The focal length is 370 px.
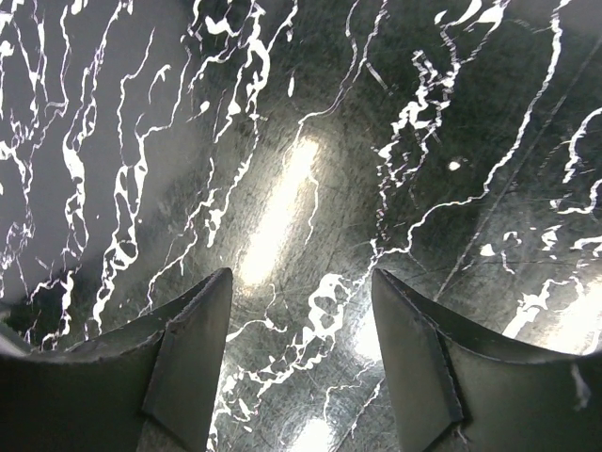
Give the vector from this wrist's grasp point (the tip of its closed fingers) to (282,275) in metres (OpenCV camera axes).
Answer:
(-0.012, 0.010, 0.087)

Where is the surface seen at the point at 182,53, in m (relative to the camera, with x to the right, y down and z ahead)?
(-0.078, -0.112, 0.233)

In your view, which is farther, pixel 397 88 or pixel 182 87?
pixel 182 87

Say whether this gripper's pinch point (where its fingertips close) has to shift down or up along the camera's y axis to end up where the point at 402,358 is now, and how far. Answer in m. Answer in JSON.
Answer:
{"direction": "down", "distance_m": 0.018}

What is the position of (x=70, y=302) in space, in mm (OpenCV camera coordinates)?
(-194, 60, 301)

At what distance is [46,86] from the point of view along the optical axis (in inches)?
10.67

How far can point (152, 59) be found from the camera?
0.240 meters

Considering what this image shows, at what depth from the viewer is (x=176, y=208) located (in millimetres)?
253

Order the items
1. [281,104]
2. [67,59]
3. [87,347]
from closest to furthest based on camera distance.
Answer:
[87,347] → [281,104] → [67,59]

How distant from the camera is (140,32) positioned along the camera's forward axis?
0.786 ft

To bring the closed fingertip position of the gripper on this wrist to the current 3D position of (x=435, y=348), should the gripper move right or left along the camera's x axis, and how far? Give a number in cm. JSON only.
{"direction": "right", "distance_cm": 3.0}

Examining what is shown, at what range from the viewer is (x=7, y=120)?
28.8 centimetres

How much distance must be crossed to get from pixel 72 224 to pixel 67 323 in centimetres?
8.7

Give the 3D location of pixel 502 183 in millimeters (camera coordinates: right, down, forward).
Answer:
(102, -24, 189)

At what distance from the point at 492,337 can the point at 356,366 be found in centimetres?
16.2

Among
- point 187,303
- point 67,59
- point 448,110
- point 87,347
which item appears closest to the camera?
point 87,347

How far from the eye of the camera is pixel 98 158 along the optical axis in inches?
10.52

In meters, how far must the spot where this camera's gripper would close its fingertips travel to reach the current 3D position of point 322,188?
0.083

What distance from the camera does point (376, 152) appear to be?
206 mm

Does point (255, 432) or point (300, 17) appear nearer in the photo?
point (300, 17)

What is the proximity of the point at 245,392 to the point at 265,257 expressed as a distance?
101 millimetres

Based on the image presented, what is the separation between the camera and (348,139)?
210 mm

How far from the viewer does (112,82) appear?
0.253 m

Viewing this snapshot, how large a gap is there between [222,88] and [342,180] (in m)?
0.095

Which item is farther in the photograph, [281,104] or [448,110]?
[281,104]

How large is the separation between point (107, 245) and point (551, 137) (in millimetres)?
294

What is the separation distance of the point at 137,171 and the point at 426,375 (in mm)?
238
